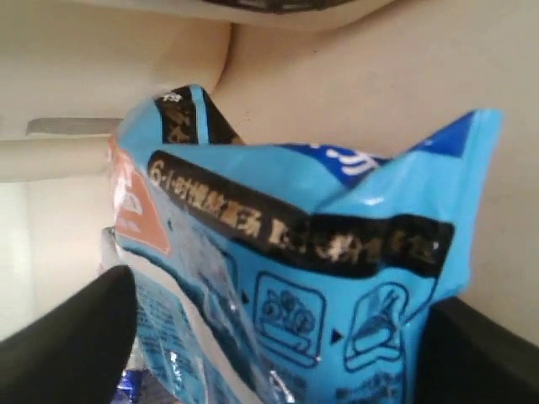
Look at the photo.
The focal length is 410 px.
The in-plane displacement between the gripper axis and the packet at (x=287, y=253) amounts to 0.4 centimeters to the right and 3.3 centimeters up.
